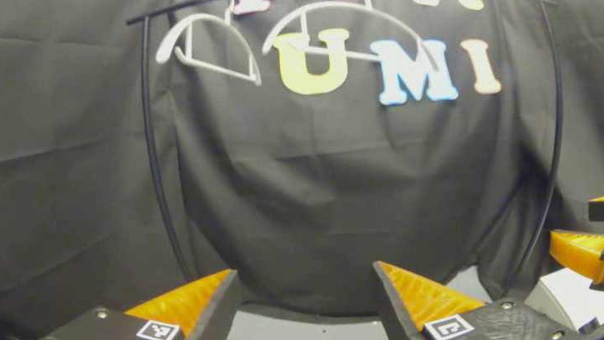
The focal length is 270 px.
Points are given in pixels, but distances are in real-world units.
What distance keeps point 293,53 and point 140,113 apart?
0.702m

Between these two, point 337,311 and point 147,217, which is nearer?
point 147,217

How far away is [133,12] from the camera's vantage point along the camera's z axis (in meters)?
0.801

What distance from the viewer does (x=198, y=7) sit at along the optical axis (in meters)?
0.992

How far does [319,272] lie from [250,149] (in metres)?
0.667

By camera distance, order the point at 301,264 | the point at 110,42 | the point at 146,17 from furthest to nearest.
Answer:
the point at 301,264
the point at 110,42
the point at 146,17

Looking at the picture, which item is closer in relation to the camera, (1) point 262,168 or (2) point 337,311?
(1) point 262,168

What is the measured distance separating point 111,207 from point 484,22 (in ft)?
5.992

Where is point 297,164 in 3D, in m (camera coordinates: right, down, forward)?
(-0.019, -0.023, 1.018)

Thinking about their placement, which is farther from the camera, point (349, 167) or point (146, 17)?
point (349, 167)

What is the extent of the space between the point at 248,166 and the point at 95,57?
78.1cm

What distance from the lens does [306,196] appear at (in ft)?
3.341

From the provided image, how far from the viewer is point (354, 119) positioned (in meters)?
0.988

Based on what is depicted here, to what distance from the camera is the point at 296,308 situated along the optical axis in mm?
1197

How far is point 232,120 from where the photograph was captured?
1.026m

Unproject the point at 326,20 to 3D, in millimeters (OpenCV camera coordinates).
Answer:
(113, -749, 1008)

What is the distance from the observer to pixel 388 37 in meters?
0.975

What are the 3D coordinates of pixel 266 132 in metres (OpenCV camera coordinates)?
(-0.140, -0.166, 1.022)

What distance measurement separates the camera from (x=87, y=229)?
666 millimetres

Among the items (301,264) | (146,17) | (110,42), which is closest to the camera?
(146,17)

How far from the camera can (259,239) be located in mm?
1078

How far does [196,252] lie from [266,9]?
131.2cm

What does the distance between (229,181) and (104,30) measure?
2.906 ft
